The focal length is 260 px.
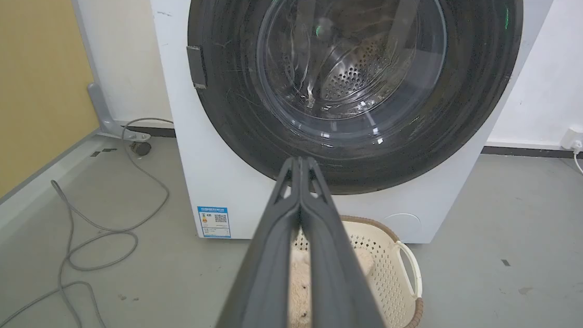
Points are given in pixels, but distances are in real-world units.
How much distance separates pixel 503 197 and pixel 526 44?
73.1cm

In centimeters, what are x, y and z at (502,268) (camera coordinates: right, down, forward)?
(58.2, 29.0, 66.8)

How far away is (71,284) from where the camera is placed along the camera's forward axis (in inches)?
24.19

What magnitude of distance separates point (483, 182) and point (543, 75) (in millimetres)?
498

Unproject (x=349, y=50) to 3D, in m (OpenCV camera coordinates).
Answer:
(0.106, -0.209, 0.453)

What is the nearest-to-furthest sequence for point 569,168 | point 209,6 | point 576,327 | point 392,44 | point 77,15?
point 209,6 → point 392,44 → point 576,327 → point 77,15 → point 569,168

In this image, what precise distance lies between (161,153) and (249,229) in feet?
2.030

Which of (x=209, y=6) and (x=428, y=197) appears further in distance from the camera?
(x=428, y=197)

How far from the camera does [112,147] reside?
1.087m

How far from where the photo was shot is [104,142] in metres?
1.093

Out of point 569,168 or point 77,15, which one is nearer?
point 77,15

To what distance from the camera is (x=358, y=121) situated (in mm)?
520

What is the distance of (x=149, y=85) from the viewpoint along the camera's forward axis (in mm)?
1027

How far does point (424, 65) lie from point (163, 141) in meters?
1.068

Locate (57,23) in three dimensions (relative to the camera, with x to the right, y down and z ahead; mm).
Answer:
(-755, -452, 795)

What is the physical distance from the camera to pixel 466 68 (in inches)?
15.14

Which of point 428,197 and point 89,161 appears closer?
point 428,197

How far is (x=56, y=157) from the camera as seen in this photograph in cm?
86.7

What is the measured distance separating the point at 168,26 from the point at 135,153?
2.635 feet

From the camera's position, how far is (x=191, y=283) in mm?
629

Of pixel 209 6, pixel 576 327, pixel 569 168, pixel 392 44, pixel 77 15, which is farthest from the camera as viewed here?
pixel 569 168

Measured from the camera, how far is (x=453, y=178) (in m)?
0.552

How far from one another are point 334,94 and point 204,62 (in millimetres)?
247
